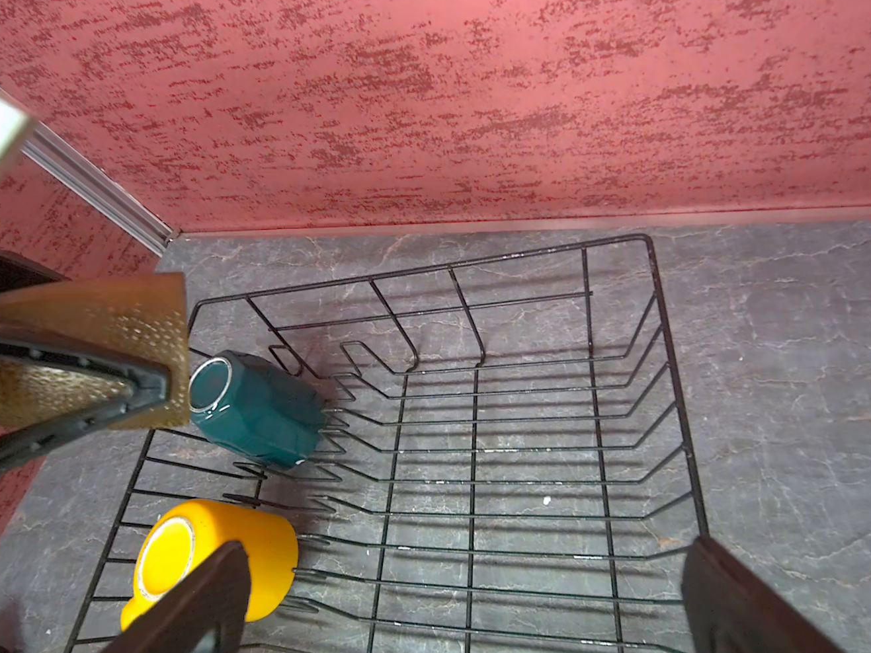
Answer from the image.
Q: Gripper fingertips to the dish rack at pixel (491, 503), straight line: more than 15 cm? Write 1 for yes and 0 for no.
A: 1
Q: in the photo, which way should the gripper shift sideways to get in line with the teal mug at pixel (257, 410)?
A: Left.
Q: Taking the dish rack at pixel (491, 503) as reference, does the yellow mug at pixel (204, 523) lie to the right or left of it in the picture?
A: Left.
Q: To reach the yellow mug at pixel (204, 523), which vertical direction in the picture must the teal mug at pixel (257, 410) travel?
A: Down.
